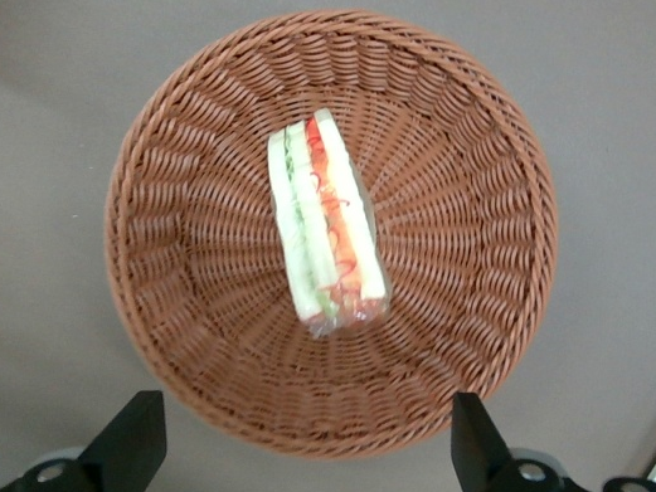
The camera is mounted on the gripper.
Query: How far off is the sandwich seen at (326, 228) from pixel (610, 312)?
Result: The distance separating pixel (610, 312) and the sandwich seen at (326, 228) is roughly 25.5 cm.
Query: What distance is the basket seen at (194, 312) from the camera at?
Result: The distance from the camera to the basket seen at (194, 312) is 36.1 cm.
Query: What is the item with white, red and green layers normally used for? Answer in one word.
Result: eating
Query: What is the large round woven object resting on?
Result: A plain grey surface
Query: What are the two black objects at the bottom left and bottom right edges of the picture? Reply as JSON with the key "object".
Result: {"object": "gripper fingers"}
